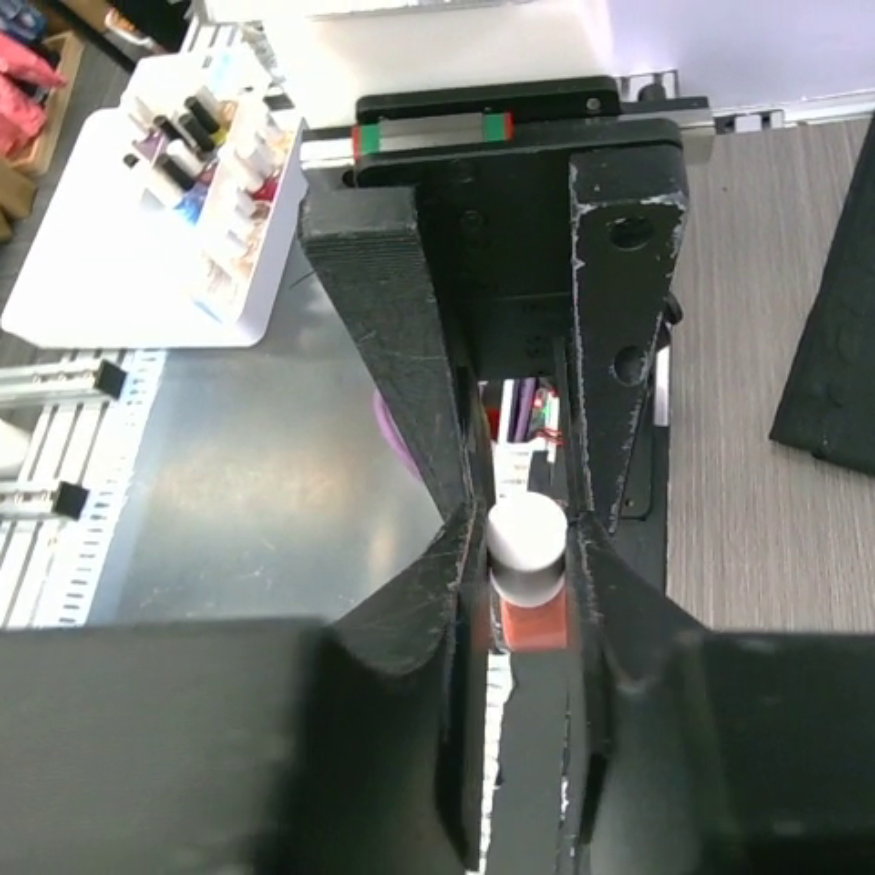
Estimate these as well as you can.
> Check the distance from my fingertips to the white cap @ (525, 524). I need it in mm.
18 millimetres
